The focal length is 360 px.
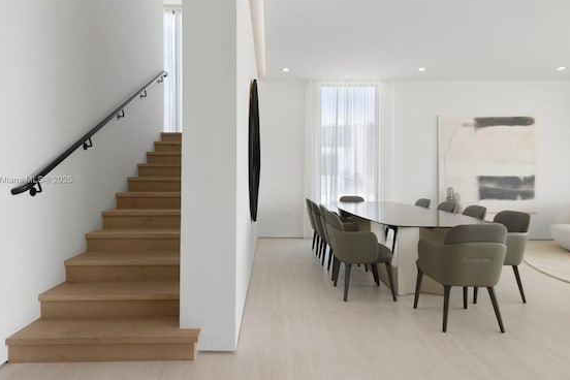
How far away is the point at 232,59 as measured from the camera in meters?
2.16

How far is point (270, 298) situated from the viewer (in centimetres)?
331

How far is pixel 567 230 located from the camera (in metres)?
5.64

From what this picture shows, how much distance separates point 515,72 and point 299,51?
3932 millimetres

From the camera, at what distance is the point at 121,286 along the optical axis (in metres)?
2.51

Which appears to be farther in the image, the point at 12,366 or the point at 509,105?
the point at 509,105

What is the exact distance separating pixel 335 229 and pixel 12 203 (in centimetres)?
253

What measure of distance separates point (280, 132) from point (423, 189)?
2879 mm

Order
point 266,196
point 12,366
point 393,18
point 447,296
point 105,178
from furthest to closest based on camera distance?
point 266,196 > point 393,18 > point 105,178 > point 447,296 > point 12,366

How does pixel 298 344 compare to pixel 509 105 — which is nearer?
pixel 298 344

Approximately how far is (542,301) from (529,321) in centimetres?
68

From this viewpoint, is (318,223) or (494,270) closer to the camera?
(494,270)

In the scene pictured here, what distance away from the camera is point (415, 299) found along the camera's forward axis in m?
3.13

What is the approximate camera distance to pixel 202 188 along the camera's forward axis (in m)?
2.19

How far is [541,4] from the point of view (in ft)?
12.4

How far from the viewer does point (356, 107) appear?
6.70 meters

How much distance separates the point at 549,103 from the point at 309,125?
14.7 feet

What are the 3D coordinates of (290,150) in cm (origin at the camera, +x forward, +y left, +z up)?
(668, -10, 75)

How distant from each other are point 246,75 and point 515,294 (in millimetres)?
3325

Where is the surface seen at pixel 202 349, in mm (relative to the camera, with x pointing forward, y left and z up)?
(2226, 513, -991)

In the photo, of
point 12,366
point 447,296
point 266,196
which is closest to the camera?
point 12,366

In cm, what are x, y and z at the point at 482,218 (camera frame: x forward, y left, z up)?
(425, -229, -33)

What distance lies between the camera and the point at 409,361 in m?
2.21
